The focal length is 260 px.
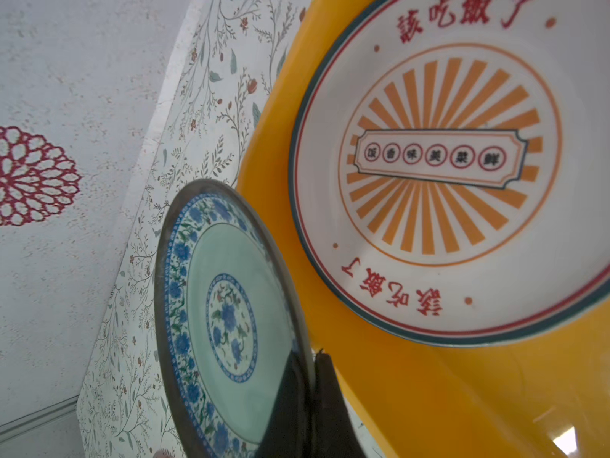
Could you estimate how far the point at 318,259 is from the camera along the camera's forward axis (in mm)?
177

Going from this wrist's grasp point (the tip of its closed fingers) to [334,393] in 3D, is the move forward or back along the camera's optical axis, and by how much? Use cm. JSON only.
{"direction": "back", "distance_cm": 2.2}

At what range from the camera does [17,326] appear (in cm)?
55.3

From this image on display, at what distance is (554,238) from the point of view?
10.8cm

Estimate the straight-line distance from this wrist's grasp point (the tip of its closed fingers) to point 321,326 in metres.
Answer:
0.07

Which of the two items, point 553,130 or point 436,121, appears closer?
point 553,130

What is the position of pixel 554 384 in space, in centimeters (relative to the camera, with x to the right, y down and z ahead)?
(13.8, 8.0, 13.9)

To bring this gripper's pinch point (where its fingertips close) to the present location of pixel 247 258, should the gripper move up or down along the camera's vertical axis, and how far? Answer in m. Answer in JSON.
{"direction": "up", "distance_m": 0.035}

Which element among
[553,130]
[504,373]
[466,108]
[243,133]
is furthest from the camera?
[243,133]

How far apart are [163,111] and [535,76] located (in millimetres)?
501

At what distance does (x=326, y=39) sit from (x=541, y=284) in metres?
0.17

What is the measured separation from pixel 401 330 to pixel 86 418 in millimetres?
954

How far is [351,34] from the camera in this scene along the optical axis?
156mm

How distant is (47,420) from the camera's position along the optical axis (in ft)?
2.52

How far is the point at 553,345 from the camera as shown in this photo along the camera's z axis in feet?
0.46

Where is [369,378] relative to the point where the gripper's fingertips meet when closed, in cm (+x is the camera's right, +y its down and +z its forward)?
(3.7, 3.3, 5.5)

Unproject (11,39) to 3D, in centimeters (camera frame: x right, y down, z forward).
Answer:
(-35.0, -21.2, 30.8)

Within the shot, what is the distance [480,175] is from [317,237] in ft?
0.33

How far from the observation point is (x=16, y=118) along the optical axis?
35.6 cm

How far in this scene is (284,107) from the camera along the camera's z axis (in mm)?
177

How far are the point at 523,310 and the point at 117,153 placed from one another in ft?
1.88

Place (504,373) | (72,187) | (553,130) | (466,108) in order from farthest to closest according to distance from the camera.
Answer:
(72,187) > (504,373) > (466,108) > (553,130)

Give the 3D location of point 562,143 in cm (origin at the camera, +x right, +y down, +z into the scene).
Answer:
(11.1, -3.5, 10.6)

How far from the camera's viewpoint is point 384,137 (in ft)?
0.52

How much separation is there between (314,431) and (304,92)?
17.6 cm

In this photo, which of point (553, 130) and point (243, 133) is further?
point (243, 133)

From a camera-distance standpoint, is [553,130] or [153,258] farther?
[153,258]
